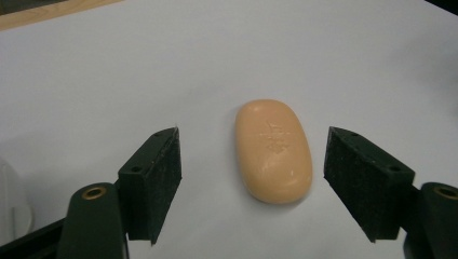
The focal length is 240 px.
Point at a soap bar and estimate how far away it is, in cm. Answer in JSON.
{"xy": [272, 149], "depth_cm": 17.7}
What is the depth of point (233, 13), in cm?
32.2
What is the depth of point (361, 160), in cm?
7.6
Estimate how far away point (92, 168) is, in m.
0.185
